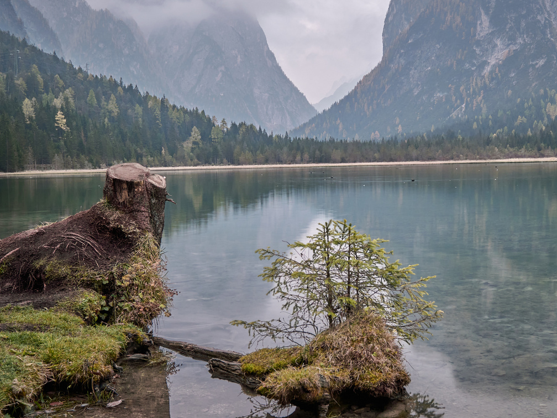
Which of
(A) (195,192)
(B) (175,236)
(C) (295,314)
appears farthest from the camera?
(A) (195,192)

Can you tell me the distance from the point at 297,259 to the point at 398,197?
124 feet

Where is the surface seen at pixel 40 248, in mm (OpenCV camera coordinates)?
(-6776, 1105, 15149)

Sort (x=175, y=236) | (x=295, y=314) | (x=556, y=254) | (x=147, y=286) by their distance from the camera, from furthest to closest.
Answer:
(x=175, y=236), (x=556, y=254), (x=147, y=286), (x=295, y=314)

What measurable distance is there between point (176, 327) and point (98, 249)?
3229 mm

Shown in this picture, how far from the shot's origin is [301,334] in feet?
43.5

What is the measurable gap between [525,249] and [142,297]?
794 inches

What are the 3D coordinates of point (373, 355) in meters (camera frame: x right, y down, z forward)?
(1.80, 2.74, 9.42)

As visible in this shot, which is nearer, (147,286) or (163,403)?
(163,403)

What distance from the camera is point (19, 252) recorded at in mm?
15374

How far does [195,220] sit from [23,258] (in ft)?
88.8

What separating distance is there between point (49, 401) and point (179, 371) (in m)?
2.63

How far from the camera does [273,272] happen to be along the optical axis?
11268 mm

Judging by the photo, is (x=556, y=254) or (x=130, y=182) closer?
(x=130, y=182)

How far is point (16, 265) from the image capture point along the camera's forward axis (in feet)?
49.7

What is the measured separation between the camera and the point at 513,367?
11088 millimetres

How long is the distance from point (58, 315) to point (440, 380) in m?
8.73

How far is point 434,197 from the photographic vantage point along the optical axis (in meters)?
56.8

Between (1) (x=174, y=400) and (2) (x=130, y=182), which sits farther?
(2) (x=130, y=182)

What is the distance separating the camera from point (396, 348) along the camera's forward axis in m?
9.98

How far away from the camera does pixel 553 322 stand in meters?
14.2

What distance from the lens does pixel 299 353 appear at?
10.4m

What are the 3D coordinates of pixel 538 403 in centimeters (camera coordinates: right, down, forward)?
(493, 368, 928)
